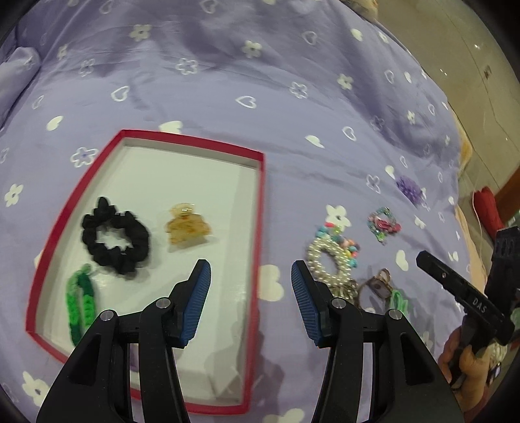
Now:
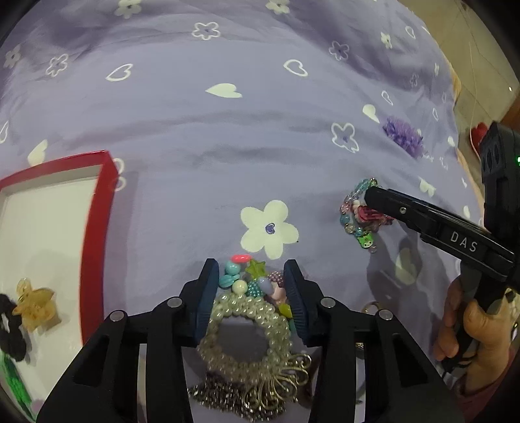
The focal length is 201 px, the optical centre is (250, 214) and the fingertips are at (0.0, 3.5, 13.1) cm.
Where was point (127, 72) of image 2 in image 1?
[252, 103]
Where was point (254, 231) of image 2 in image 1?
[331, 217]
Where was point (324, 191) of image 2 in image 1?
[362, 207]
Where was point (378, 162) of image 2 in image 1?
[391, 202]
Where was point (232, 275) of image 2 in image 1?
[322, 232]
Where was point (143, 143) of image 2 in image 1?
[273, 157]
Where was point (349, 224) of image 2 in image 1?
[372, 227]
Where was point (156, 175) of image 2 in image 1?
[283, 177]
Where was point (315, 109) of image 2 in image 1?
[359, 164]
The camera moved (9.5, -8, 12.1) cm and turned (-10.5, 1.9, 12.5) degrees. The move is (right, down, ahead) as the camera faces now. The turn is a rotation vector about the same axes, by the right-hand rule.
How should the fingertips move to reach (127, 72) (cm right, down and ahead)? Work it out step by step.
Match in image 1: (252, 103)
Lens distortion: too large to triangulate
Estimated depth ≈ 16.6 cm
Right of the camera ≈ -15.3 cm
Down from the camera ≈ -17.6 cm
From the fingertips = (right, down, depth) - fingertips = (-15.3, -17.6, 16.6) - (0.0, 3.5, 13.1) = (-15.3, -21.1, 3.5) cm
Between the fingers? no
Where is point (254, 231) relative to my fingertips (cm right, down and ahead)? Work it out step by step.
Match in image 1: (331, 217)
Lens distortion: small
Without the rotation = (331, 217) rotated by (10.5, -1.9, -12.5) degrees = (320, 163)
Parallax in y = 163 - 231 = -68 px
Pixels from centre = 163 - 214 = -51 px
Depth = (focal length · move down - pixels from centre · move ahead) / parallax = (201 · (-8) - (-51) · 12.1) / (-68) = (-1608 - (-617.1)) / (-68) = -990.9 / (-68) = 14.6 cm
Right of the camera = (x - centre x) · depth / focal length = (254 - 250) · 14.6 / 201 = 0.3 cm
Down from the camera = (y - centre y) · depth / focal length = (231 - 214) · 14.6 / 201 = 1.2 cm
From the fingertips = (right, down, depth) - fingertips = (0.3, 1.2, 14.6) - (0.0, 3.5, 13.1) = (0.3, -2.3, 1.5) cm
Between the fingers? no
